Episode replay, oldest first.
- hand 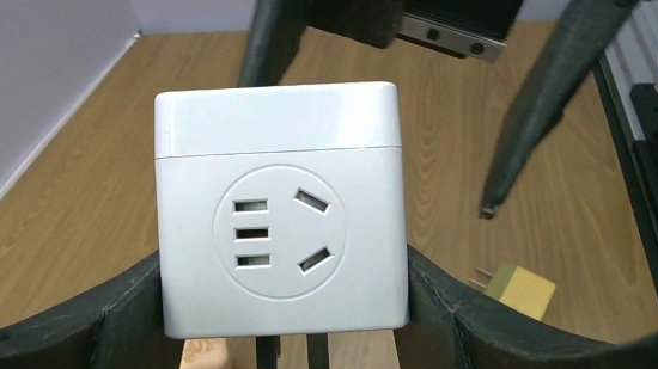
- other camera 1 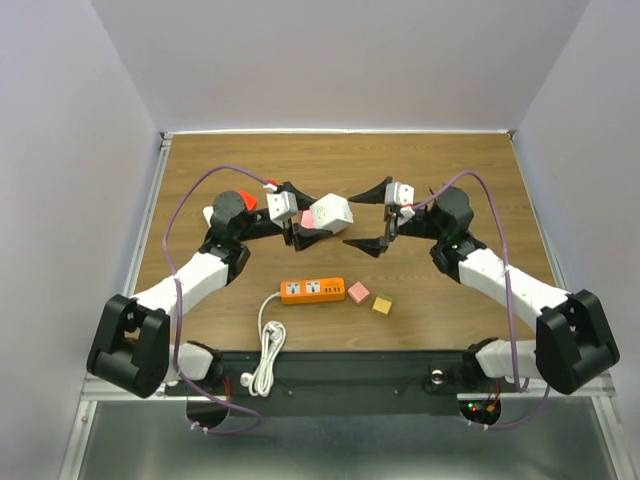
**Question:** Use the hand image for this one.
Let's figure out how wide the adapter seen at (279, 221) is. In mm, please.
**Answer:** 57

